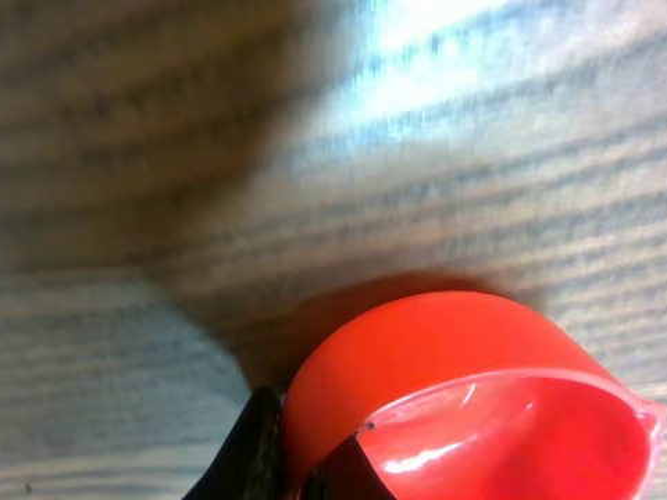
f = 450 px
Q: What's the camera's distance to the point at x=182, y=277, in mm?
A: 79 mm
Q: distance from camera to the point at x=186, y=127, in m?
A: 0.065 m
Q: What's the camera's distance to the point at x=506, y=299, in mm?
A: 92 mm
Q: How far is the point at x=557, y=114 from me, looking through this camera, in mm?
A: 74 mm
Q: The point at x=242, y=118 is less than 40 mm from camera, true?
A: no
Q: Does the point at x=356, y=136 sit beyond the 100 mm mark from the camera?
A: no
